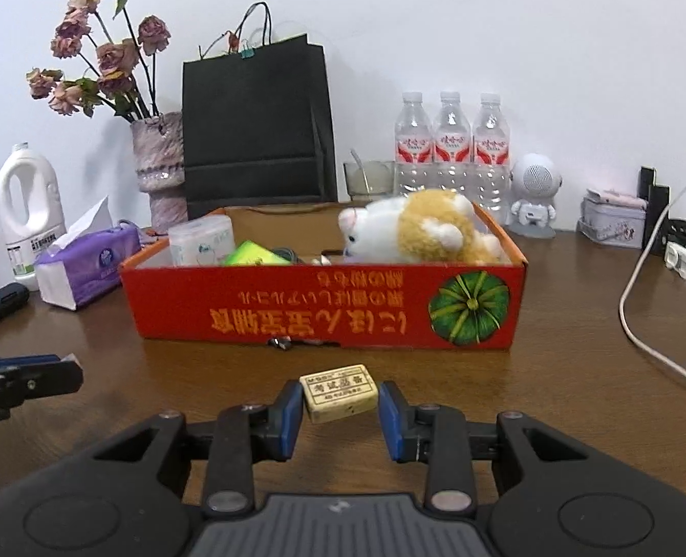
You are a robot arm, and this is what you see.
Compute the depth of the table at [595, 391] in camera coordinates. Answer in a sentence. The image puts the table at [595, 391] at a depth of 8.4 in.
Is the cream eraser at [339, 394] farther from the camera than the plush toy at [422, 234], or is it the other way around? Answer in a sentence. Between the cream eraser at [339, 394] and the plush toy at [422, 234], the greater distance from the camera belongs to the plush toy.
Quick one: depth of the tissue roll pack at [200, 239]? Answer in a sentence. The image puts the tissue roll pack at [200, 239] at a depth of 13.6 in.
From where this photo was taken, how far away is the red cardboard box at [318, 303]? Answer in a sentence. The depth of the red cardboard box at [318, 303] is 10.7 in.
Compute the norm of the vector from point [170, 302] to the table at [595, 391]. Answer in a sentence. As the crow flies, point [170, 302] to the table at [595, 391] is 13.1 in.
